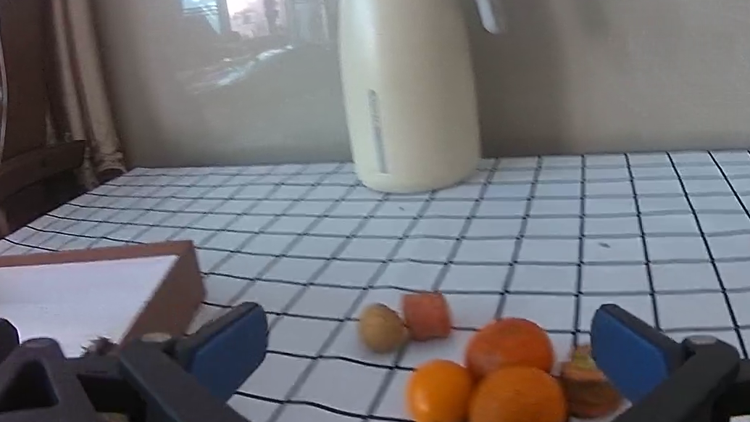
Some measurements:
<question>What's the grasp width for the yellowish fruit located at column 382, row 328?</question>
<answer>About 3.0 centimeters across.</answer>
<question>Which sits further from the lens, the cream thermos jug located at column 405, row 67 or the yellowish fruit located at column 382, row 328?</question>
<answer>Probably the cream thermos jug.</answer>
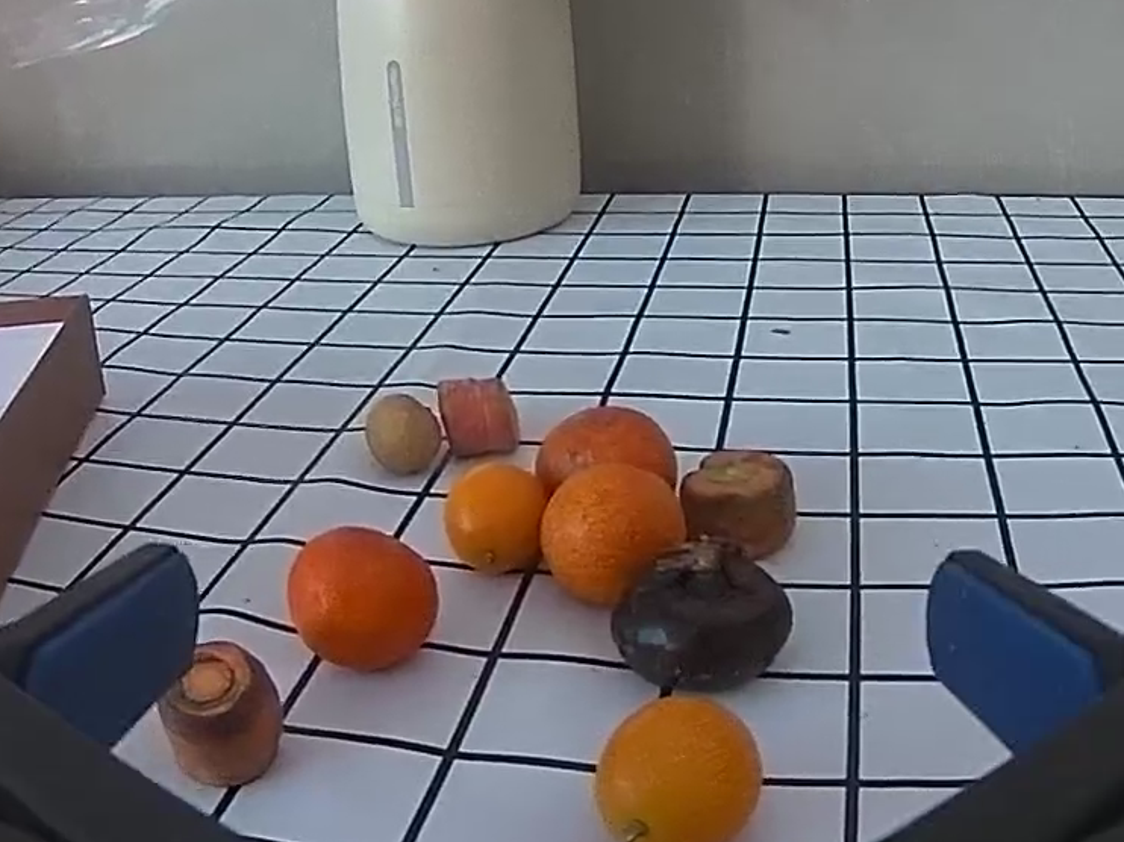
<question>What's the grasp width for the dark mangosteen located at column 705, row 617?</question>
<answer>About 4.1 centimeters across.</answer>
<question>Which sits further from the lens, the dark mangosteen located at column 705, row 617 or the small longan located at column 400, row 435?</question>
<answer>Probably the small longan.</answer>
